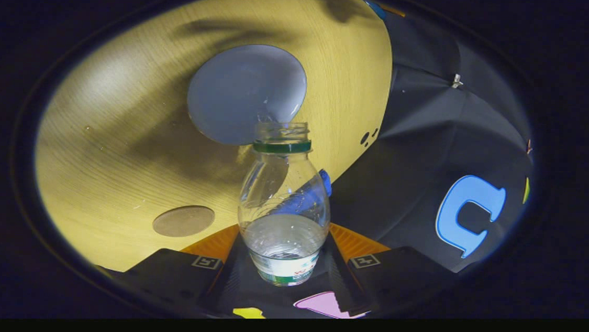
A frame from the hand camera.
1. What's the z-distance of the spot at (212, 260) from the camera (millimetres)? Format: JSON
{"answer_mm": 69}
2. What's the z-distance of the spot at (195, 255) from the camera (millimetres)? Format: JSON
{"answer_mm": 70}
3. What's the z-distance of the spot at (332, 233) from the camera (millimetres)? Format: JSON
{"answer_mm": 116}
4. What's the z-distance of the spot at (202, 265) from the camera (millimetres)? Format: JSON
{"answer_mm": 63}
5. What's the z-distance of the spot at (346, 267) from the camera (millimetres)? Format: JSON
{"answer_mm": 73}
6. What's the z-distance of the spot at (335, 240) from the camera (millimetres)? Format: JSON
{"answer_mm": 106}
